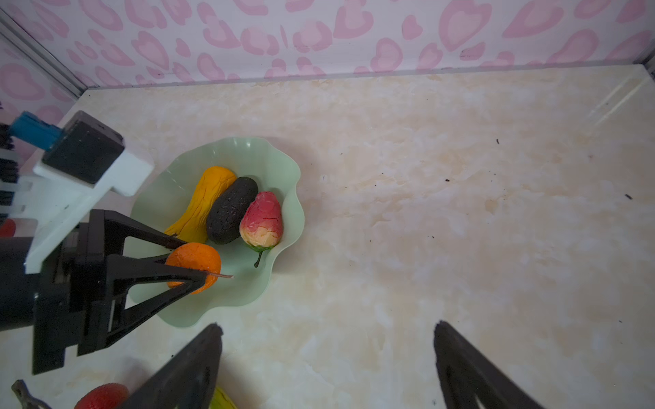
The distance between the lens and the spot at (72, 163) is 5 inches.
From the viewpoint of this photo, the spot at (101, 33) is 19 inches away.
The z-distance from the camera to the spot at (320, 387) is 9 inches.
The spot at (431, 134) lies at roughly 14 inches from the camera.
Between the spot at (207, 199) and the spot at (395, 301), the object deeper in the scene is the spot at (207, 199).
Relative to the camera, the spot at (143, 358) sits at a depth of 11 inches.
